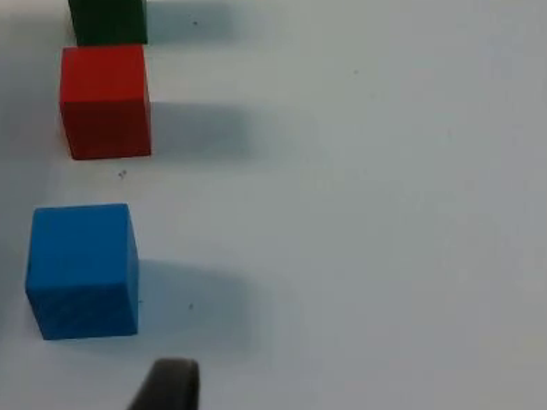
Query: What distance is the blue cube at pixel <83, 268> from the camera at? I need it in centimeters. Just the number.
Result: 41.4
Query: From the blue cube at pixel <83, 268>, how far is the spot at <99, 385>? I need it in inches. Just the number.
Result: 2.5
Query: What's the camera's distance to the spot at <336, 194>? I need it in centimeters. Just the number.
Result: 51.6
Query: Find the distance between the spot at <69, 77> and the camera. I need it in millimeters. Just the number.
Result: 502
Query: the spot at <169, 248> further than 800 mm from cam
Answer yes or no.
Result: no
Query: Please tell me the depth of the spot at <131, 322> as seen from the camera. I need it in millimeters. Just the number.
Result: 440
